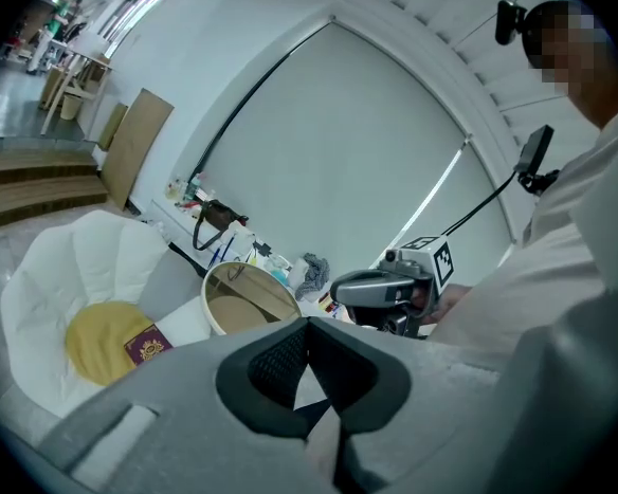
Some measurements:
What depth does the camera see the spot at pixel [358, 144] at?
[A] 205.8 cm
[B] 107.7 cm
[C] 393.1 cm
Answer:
B
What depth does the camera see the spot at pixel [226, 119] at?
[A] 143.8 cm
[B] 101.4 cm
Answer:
B
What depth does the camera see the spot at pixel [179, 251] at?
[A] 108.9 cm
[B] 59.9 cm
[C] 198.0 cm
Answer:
A
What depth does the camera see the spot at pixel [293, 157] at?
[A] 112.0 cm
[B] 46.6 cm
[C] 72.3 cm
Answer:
A
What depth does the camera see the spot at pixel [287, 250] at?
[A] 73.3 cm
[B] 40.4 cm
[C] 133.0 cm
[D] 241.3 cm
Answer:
C
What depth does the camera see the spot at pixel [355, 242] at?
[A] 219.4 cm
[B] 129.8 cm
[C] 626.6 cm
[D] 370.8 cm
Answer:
B
